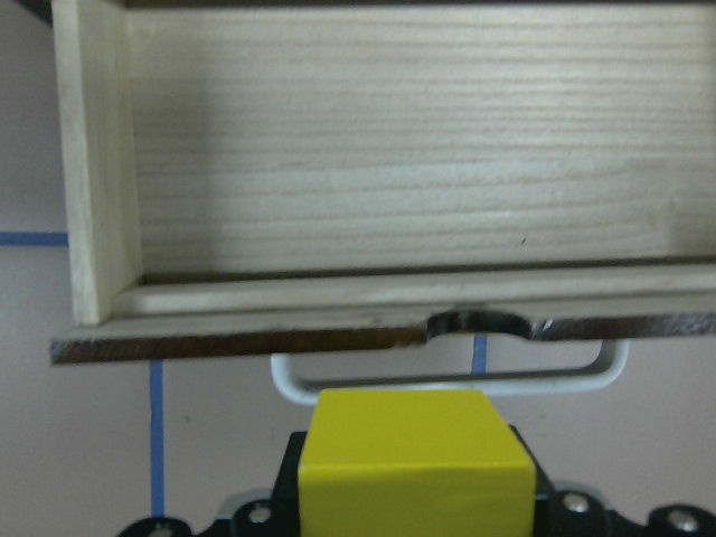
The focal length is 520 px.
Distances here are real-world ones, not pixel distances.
Input: Any idea how far the spot at pixel [256, 177] is from the spot at pixel [214, 266]?
Output: 1.9 in
Input: Find out if the spot at pixel [373, 431] is farther than 2.7 in from the camera
Return a boolean.
Output: True
Input: Could you figure out which of the spot at pixel [498, 186] and the spot at pixel [545, 414] is farther away?
Output: The spot at pixel [545, 414]
Input: Based on this photo, what's the distance between the spot at pixel [498, 186] and the spot at pixel [545, 414]?
Output: 8.8 in
Input: From the camera, how far is the spot at pixel [107, 437]?
Output: 15.2 in
